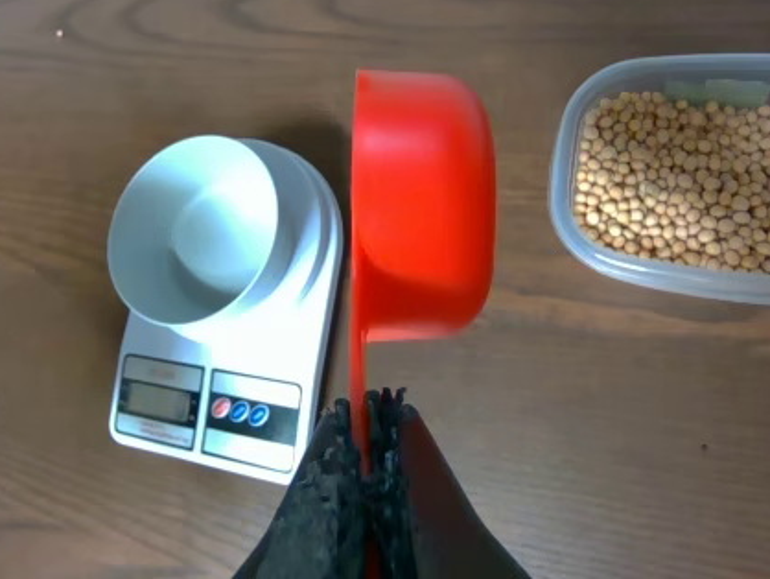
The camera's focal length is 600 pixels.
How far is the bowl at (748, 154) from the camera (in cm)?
29.4
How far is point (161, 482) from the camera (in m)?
0.41
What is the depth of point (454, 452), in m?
0.35
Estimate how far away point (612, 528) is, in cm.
31.6
